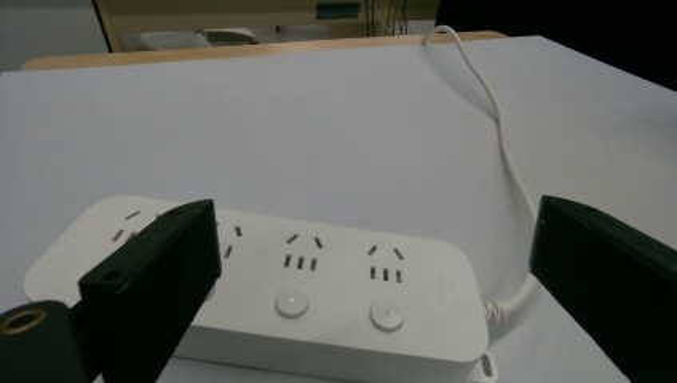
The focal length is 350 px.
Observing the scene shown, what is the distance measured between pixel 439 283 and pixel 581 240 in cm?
9.7

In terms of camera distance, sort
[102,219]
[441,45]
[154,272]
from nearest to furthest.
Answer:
[154,272], [102,219], [441,45]

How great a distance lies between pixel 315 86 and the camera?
39.2 cm

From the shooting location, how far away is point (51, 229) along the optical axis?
208mm

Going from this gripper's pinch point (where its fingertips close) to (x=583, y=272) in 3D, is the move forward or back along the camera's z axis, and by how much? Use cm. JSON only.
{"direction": "back", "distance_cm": 3.7}

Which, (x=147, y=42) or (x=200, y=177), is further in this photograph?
(x=147, y=42)

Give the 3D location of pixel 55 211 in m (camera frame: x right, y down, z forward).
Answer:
(-0.180, 0.012, 0.218)

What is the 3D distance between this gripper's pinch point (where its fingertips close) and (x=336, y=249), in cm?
6.9

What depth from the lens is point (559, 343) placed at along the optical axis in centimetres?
18.5

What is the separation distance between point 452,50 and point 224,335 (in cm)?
54.4

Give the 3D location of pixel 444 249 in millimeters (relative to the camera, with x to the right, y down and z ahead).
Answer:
(57, 31, 185)

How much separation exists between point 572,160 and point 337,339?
0.306m

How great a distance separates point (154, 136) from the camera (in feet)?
0.949

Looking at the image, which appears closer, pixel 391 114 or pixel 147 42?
pixel 391 114

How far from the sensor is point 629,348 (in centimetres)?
6.7

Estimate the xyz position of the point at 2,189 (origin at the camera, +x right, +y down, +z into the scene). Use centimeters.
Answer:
(-22.3, -0.2, 22.8)

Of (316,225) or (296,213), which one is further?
(296,213)

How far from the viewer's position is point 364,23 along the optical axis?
1692mm

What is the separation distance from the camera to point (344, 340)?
0.142 m

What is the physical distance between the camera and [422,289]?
0.165m

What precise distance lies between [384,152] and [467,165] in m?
0.073

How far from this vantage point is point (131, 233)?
17.0 centimetres

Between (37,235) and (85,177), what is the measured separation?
5.4cm

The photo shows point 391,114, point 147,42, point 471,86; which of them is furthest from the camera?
point 147,42

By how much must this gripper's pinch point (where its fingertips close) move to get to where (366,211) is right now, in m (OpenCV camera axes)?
(0.010, 0.007, 0.134)

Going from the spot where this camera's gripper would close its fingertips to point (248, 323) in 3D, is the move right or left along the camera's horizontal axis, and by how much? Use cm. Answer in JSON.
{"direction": "left", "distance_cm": 4.7}

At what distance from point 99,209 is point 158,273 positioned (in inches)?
5.64
